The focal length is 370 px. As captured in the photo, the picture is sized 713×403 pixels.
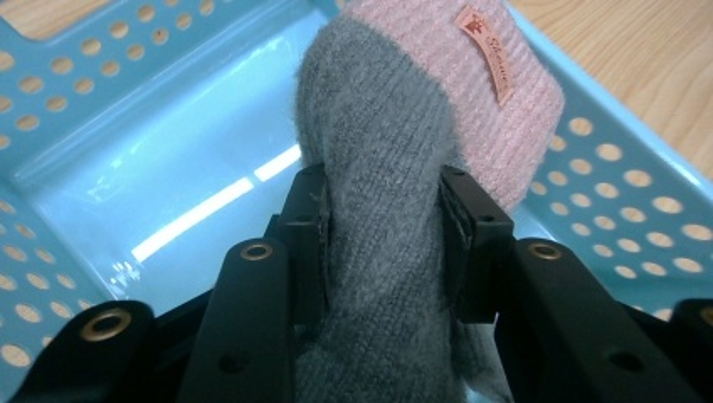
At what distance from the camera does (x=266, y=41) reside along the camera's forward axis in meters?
0.221

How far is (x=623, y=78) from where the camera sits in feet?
0.801

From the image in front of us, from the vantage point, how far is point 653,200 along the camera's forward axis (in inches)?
5.70

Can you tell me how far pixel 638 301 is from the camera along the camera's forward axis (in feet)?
0.584

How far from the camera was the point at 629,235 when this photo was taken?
16.5cm

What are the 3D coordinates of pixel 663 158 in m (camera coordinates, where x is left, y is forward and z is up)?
(-0.113, 0.132, 0.015)

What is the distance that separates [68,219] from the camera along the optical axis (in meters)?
0.180

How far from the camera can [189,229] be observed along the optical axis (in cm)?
18.7

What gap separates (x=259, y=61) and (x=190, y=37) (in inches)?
1.53

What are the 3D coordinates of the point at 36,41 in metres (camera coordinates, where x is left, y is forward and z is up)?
(0.131, 0.149, 0.066)

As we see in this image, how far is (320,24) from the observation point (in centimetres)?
22.8

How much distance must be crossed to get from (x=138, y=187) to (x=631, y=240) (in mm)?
243

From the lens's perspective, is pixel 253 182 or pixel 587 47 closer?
pixel 253 182

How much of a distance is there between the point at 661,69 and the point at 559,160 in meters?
0.162

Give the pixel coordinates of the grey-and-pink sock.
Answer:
(396, 151)

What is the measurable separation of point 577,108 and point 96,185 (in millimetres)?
228

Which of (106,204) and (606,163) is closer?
(606,163)

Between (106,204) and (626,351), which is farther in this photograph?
(106,204)
